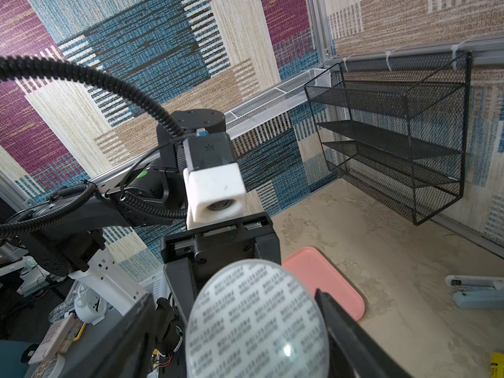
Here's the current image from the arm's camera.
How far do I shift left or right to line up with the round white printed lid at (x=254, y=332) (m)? Around 0.007 meters right.
